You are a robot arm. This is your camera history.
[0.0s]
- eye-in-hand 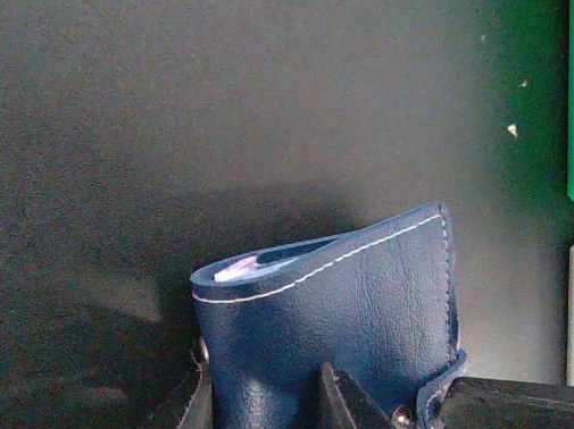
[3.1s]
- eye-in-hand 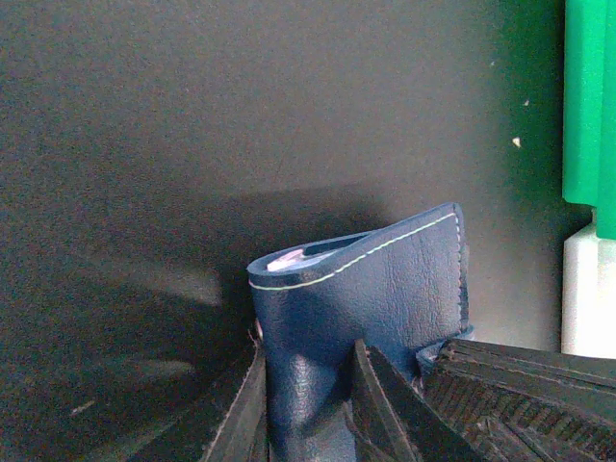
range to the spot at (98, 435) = 8 centimetres
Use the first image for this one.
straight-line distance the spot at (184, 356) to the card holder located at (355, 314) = 4 centimetres
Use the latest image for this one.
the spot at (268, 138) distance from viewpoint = 9 centimetres
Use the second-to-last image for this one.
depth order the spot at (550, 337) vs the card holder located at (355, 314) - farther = the spot at (550, 337)
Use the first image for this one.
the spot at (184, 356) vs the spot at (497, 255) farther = the spot at (497, 255)
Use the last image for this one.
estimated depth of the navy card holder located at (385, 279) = 9 centimetres
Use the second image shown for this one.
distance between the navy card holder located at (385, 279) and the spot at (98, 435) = 7 centimetres
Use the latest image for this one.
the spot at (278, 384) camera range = 8 centimetres
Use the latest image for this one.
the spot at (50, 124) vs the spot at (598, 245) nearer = the spot at (50, 124)
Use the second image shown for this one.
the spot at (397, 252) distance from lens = 9 centimetres
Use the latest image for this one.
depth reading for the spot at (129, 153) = 7 centimetres
